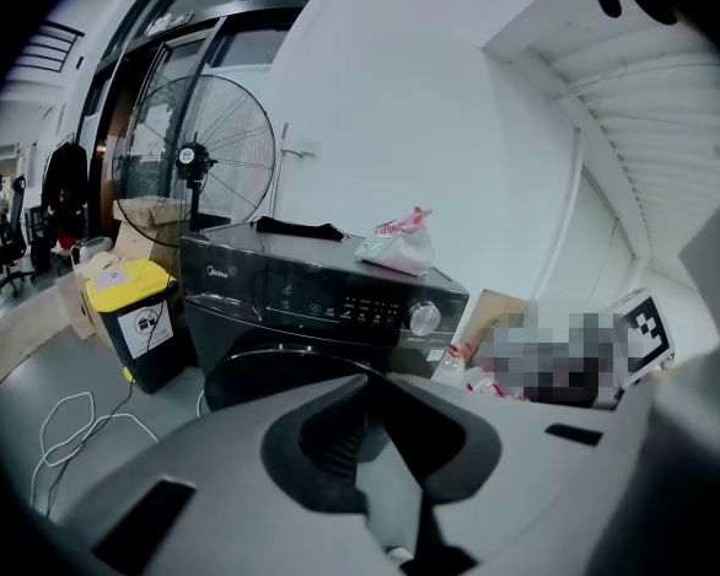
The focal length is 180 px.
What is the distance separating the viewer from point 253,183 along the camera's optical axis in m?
0.81

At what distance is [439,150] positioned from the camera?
829 mm

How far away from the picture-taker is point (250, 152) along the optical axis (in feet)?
2.49

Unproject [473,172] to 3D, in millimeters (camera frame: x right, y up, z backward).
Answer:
(664, 690, -875)

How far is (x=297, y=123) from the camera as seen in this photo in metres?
0.75

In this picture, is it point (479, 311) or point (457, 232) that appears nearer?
point (457, 232)

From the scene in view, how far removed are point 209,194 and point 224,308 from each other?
946 millimetres

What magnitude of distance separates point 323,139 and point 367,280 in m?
0.92

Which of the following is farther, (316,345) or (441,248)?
(441,248)

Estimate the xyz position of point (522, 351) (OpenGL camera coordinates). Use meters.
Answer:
(1.054, -0.424, -0.921)

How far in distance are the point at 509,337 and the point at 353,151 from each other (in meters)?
1.54

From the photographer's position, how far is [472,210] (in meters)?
0.96

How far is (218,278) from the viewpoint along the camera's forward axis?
293 mm

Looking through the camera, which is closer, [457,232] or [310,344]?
[310,344]

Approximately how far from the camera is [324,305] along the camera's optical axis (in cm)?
31.2

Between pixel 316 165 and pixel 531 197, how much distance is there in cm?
144.2

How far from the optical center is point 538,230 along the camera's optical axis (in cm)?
102.7

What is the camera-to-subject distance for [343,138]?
79.5 cm

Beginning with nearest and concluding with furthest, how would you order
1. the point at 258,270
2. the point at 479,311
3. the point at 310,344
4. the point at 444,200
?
the point at 258,270, the point at 310,344, the point at 444,200, the point at 479,311

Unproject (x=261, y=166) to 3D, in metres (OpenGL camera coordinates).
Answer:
(-0.510, 0.615, -0.788)

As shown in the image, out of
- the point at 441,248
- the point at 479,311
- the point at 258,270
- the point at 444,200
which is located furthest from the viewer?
the point at 479,311

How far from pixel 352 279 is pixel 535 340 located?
1.67 m

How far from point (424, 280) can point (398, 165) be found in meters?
0.82
